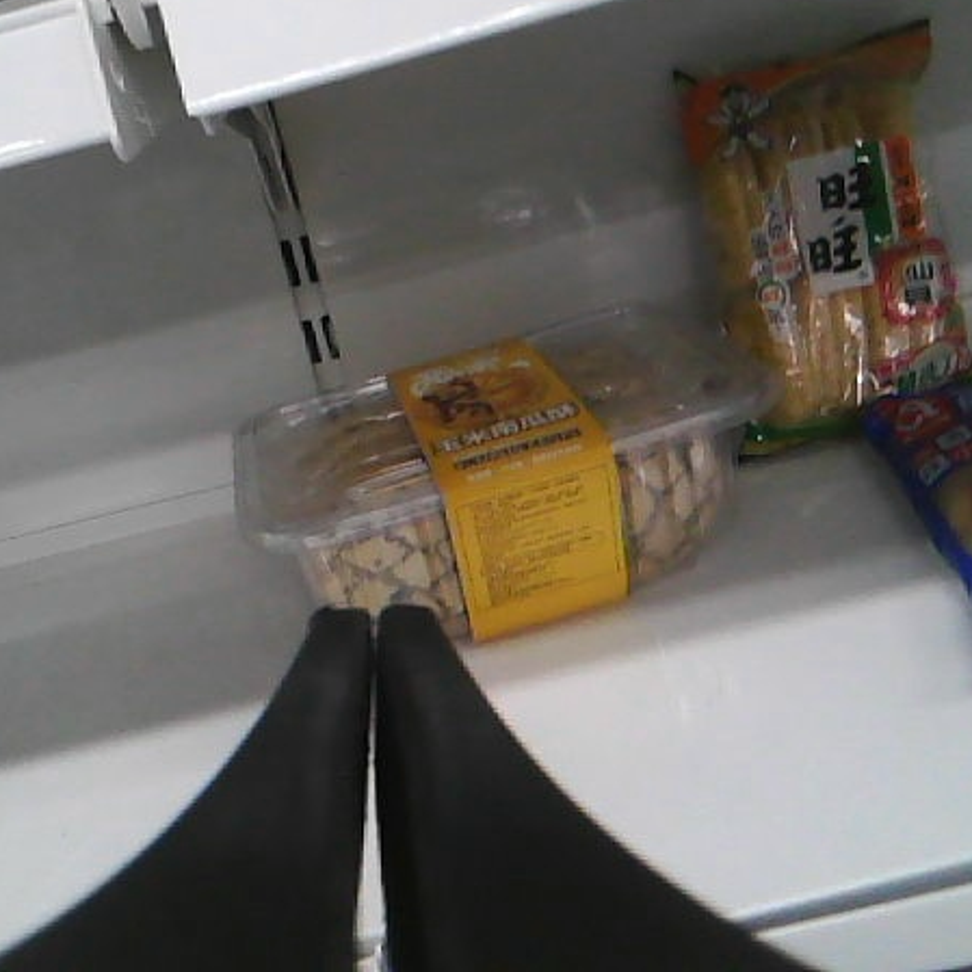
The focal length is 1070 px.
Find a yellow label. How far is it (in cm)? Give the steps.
Location: (522, 462)
Opposite edges: (445, 506), (609, 452)
Apparent size = sqrt((609 - 445)^2 + (506 - 452)^2) = 173 px
True size: about 7.1 cm
Distance from the camera = focal length * true size / apparent size = 1070 * 7.1 / 173 = 43.9 cm
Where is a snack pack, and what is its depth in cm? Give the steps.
Location: (838, 284)
Opposite edges: (803, 61), (868, 401)
Apparent size = sqrt((868 - 803)^2 + (401 - 61)^2) = 346 px
True size: about 18.0 cm
Distance from the camera = focal length * true size / apparent size = 1070 * 18.0 / 346 = 55.7 cm
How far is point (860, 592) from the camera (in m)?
0.453
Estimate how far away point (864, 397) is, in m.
0.562
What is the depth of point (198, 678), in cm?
52.3
